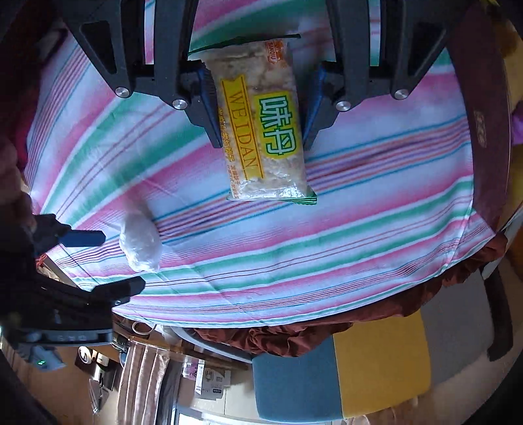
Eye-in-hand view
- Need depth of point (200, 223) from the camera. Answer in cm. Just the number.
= 17.2
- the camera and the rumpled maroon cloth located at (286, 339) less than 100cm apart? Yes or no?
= yes
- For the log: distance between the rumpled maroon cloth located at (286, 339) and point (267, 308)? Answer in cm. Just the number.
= 25.8
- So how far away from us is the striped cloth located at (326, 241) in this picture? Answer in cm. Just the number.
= 17.8
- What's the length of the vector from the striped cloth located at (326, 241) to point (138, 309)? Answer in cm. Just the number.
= 45.6
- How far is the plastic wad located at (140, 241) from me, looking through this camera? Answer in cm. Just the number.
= 15.4
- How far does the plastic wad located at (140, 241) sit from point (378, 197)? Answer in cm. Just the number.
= 20.9
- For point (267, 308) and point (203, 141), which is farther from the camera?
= point (267, 308)
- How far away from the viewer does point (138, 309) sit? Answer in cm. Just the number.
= 35.4
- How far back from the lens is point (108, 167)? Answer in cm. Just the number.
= 13.9
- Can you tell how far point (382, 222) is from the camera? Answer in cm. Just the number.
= 16.1
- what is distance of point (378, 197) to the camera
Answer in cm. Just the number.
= 14.5
